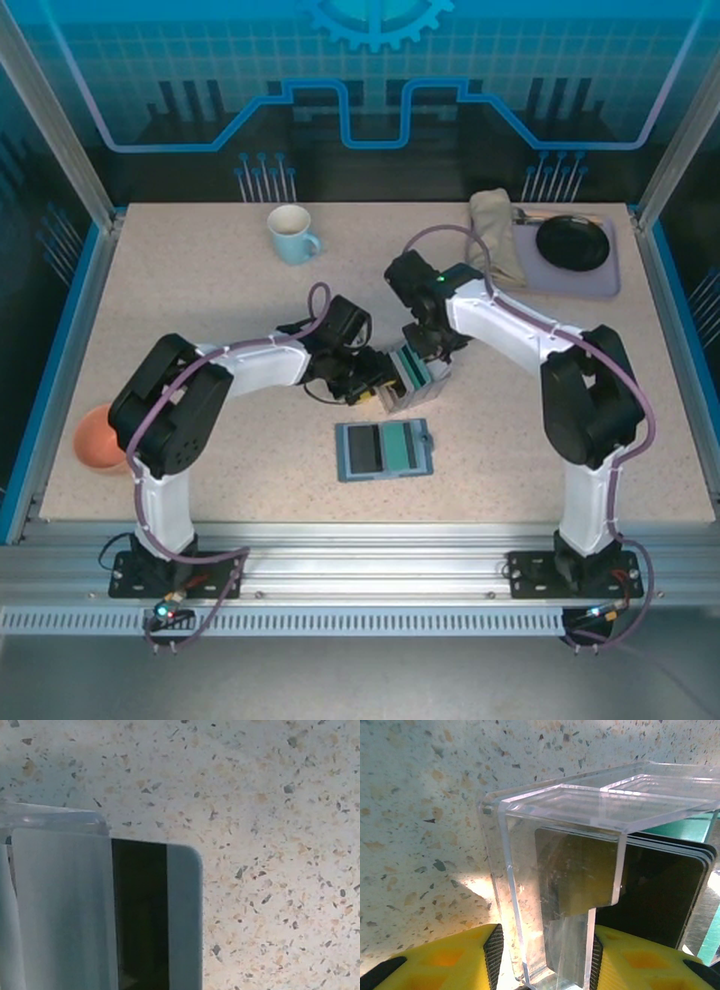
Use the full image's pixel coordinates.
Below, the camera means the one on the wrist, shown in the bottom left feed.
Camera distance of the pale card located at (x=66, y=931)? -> 94 mm
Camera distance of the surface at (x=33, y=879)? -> 106 mm
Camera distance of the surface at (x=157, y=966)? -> 75 mm
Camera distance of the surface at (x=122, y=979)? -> 81 mm
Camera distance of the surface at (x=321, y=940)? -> 190 mm
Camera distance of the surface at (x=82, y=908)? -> 88 mm
